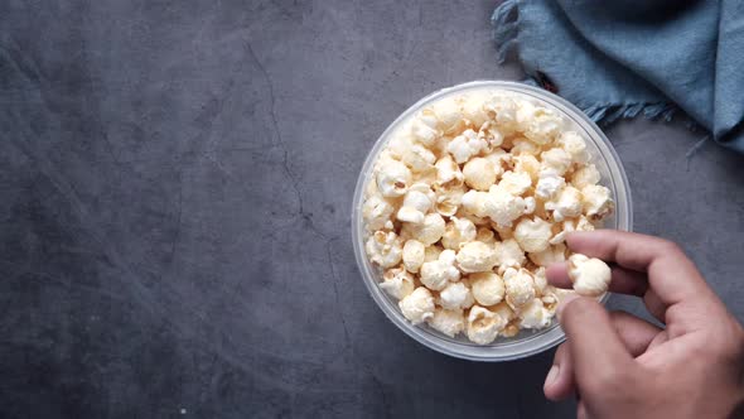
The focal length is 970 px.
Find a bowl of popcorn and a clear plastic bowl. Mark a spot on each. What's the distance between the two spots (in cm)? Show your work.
Bowl of popcorn: at (483, 215), depth ≈ 52.5 cm
Clear plastic bowl: at (521, 338), depth ≈ 54.3 cm
Gap across the image ≈ 7.3 cm
Depth gap = 54.3 - 52.5 = 1.8 cm
Straight-line distance = √(gap across the image² + depth gap²) = √(7.3² + 1.8²) = 7.5 cm
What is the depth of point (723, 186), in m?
0.581
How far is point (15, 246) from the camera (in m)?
0.616
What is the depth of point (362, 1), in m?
0.592
